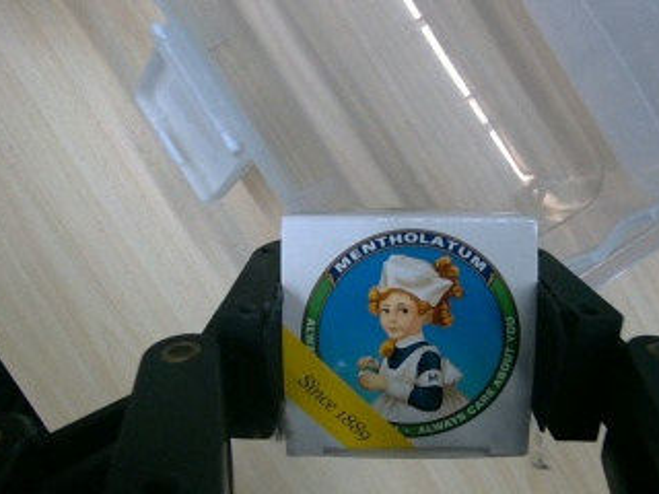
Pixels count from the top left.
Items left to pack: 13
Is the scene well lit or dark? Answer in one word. Lit
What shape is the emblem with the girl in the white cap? The emblem is round.
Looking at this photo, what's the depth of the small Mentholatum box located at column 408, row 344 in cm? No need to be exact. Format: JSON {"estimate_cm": 8}
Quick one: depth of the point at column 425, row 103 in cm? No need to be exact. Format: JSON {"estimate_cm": 28}
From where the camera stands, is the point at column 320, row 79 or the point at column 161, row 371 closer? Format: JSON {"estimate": "point at column 161, row 371"}
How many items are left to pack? 13 items
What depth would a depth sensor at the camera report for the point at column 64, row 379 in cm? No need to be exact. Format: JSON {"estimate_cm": 29}
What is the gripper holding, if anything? The gripper is holding a white Mentholatum box between its black jaws.
